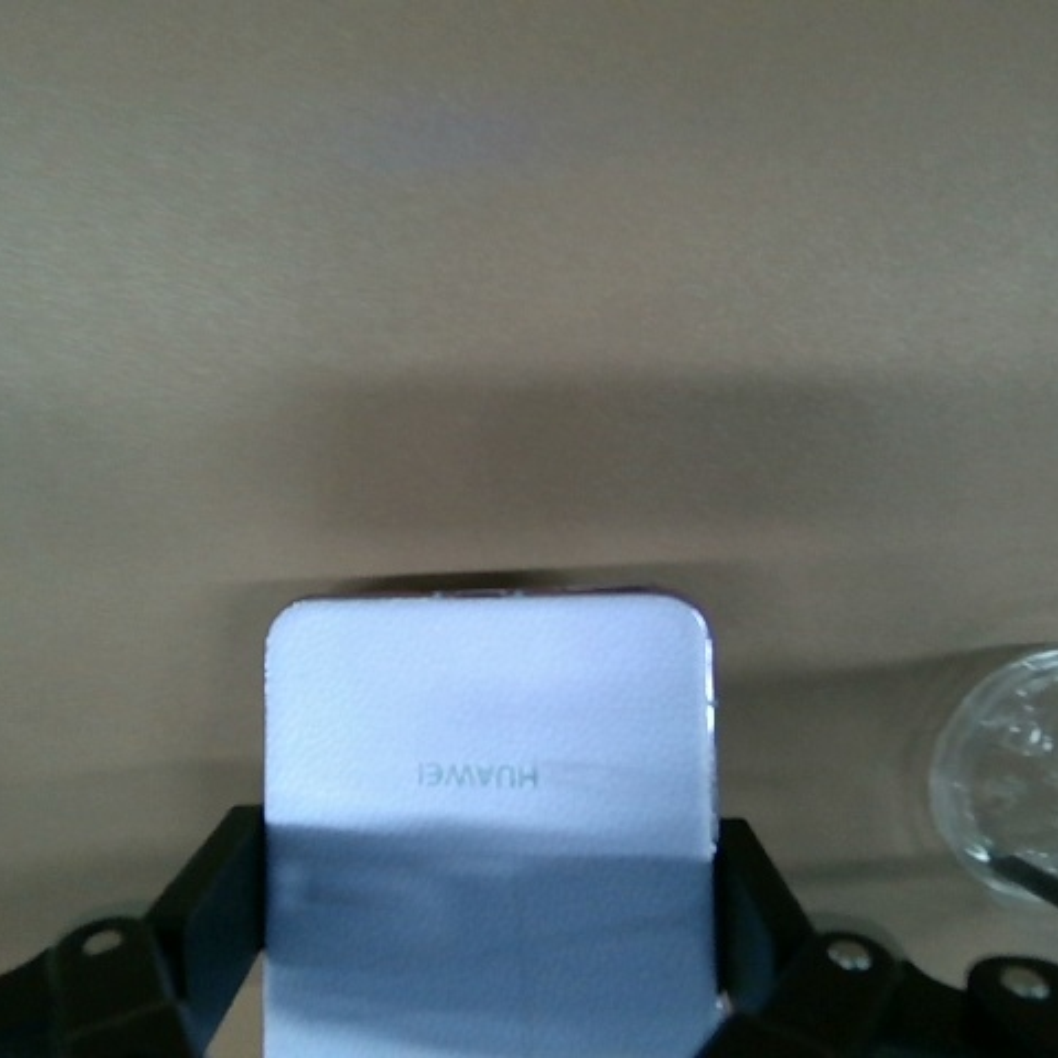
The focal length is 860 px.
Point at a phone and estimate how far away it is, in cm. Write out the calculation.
Position in the image: (494, 770)
Opposite edges: (267, 824), (715, 824)
Size in the image = 715 − 267 = 448 px
True size ≈ 7.2 cm
Depth = focal length × true size / size in the image = 860 × 7.2 / 448 = 13.8 cm
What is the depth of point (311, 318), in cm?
15.4
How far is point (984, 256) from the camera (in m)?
0.168
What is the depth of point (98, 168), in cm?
14.5
